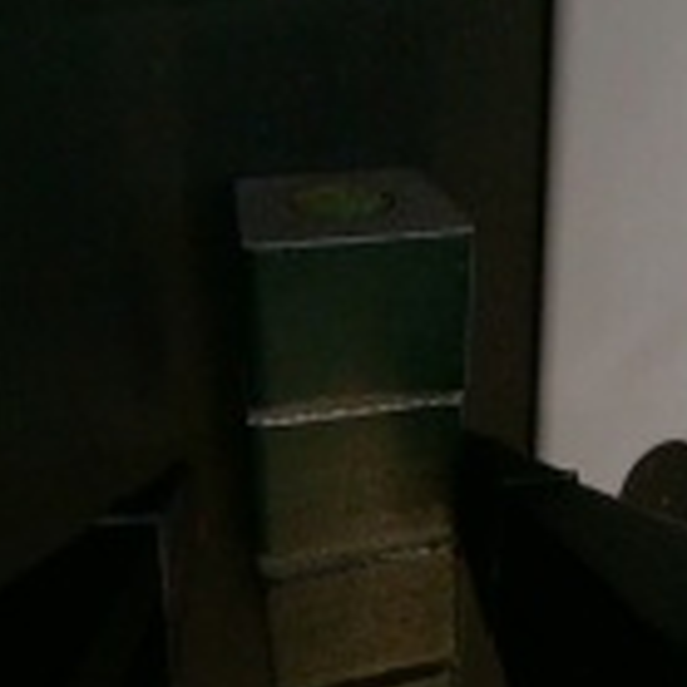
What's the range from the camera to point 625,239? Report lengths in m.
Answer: 0.125 m.
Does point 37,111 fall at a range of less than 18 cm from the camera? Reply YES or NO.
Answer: YES.
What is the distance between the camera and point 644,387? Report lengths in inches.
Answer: 5.3 in.
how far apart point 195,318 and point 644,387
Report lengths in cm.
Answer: 7.6 cm.
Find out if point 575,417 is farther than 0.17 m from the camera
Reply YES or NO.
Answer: NO.
